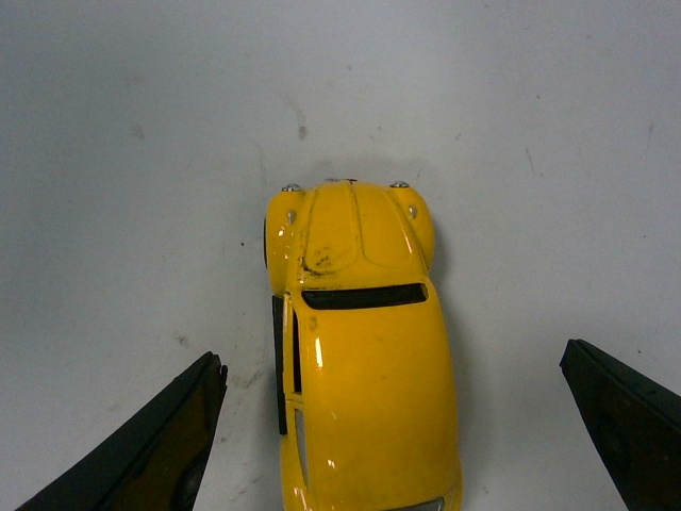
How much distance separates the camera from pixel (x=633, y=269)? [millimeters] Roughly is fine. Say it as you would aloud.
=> One hundred fifty-eight millimetres.
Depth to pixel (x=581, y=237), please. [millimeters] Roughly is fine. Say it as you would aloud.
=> One hundred fifty-eight millimetres.
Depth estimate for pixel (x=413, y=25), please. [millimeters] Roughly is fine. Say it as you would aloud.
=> One hundred seventy-one millimetres.
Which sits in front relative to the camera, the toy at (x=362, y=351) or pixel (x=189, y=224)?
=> The toy at (x=362, y=351).
